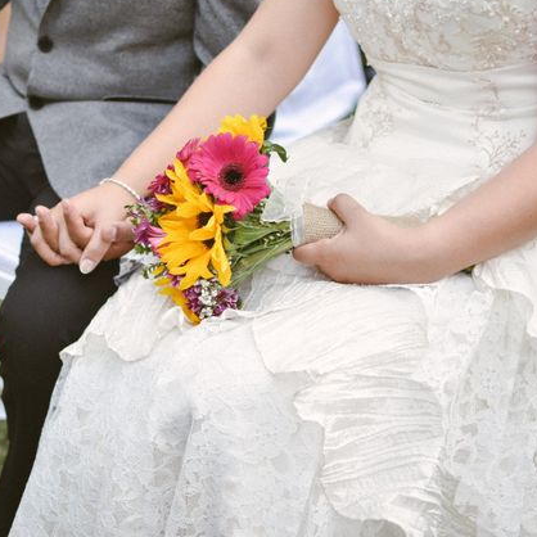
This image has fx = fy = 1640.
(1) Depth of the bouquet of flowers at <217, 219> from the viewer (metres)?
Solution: 1.827 m
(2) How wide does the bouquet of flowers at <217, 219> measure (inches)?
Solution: 8.9 in
